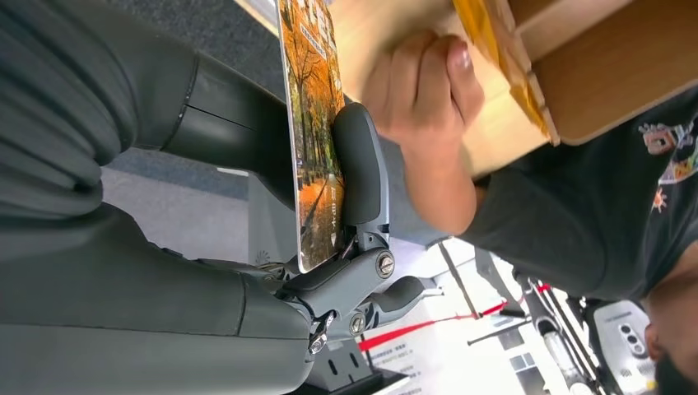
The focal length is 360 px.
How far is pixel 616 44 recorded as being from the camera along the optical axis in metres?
0.211

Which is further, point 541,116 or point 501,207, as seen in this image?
point 501,207

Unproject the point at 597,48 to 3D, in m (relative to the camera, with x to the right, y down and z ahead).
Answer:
(0.153, -0.094, 0.215)

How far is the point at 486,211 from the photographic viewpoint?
534 millimetres

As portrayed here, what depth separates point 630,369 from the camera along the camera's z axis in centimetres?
133.5

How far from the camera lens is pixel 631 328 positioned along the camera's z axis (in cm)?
136.3

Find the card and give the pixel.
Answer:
[313, 139]

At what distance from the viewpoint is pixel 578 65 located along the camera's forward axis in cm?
21.9

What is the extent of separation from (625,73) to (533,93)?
61mm

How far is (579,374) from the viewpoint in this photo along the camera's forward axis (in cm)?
145.9

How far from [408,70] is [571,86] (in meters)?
0.103

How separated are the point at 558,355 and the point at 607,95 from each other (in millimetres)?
1674

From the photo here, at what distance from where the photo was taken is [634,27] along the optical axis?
0.208 m

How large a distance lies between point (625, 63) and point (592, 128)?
0.137 ft

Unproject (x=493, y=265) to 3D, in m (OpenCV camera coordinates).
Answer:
(1.244, 0.541, 3.020)

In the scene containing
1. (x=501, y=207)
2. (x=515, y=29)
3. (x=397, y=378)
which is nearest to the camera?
(x=515, y=29)

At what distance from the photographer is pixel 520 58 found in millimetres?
181

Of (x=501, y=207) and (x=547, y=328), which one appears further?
(x=547, y=328)
